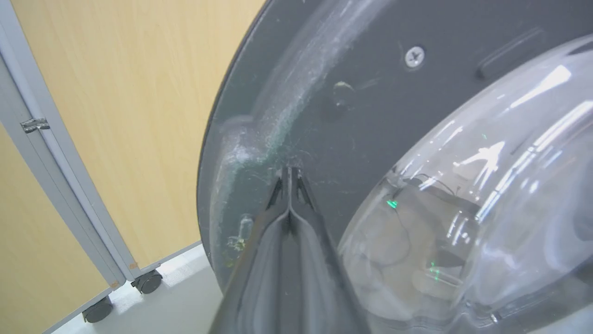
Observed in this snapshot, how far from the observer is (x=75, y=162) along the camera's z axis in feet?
1.258

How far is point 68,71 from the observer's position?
331 mm

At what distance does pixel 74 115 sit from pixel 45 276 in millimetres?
323

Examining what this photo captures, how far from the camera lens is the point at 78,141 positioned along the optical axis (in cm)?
37.4

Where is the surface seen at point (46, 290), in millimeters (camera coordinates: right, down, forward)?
(-491, 254, 413)

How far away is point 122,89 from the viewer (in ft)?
1.247

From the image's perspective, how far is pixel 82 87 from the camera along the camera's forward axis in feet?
1.141

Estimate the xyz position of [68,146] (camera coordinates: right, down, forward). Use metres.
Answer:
(-0.384, -0.027, 0.368)

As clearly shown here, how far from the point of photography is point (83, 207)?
0.417m

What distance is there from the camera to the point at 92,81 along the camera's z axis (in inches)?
13.87

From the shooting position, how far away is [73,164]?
38.3 cm

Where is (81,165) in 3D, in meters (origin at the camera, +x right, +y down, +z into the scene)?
(-0.380, 0.006, 0.390)

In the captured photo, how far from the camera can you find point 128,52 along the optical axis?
36.2cm
